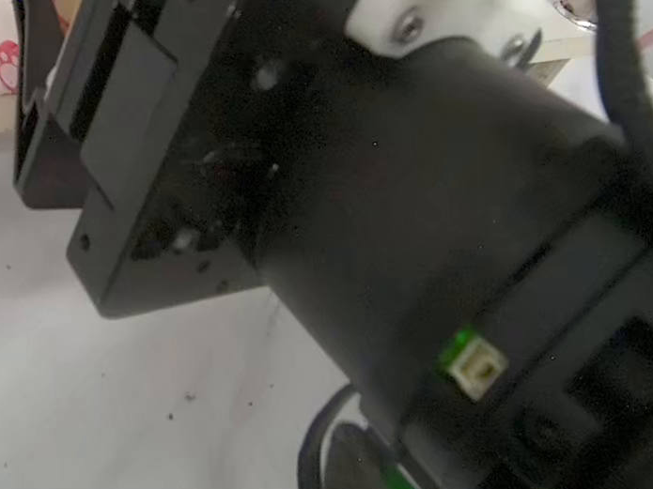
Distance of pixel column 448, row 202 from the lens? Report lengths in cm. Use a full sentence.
Measured from the camera, pixel column 448, row 202 is 10.0cm away.
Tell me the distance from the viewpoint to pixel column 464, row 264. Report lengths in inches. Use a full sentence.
Measured from the camera, pixel column 464, row 264 is 3.9in away.
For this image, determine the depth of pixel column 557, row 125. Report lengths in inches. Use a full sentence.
The range from the camera to pixel column 557, row 125 is 4.0in.
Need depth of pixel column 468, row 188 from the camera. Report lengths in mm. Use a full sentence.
The depth of pixel column 468, row 188 is 100mm.
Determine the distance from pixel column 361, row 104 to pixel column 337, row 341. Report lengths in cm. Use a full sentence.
The segment joining pixel column 361, row 104 and pixel column 337, row 341 has a length of 3.5cm.
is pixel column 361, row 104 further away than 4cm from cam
Yes.
